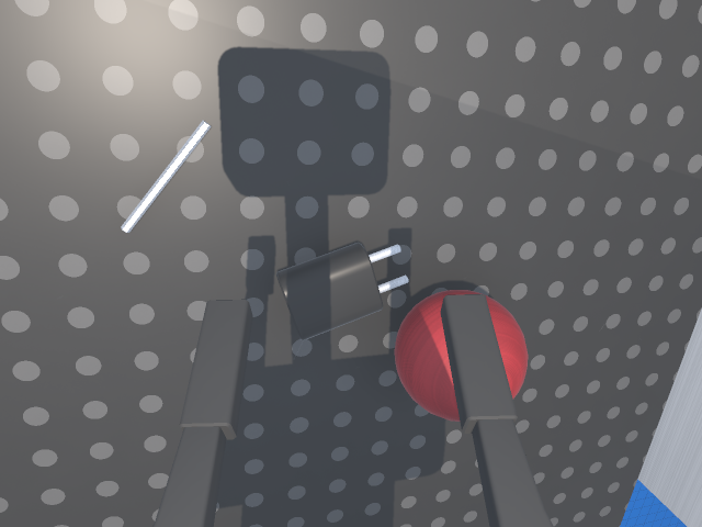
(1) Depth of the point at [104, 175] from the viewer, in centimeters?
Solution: 21
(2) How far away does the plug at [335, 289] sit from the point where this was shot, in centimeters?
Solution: 23
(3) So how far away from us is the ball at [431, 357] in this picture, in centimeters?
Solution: 23
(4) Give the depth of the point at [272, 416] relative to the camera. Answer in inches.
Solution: 11
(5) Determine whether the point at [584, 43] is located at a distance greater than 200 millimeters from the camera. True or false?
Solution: True
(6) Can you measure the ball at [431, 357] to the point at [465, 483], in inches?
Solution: 7
